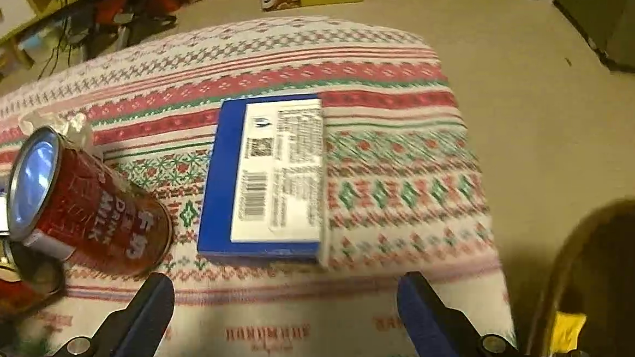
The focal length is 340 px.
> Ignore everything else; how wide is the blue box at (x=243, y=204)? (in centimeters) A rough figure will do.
Around 6 centimeters
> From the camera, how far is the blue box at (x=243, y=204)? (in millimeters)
Around 150 millimeters
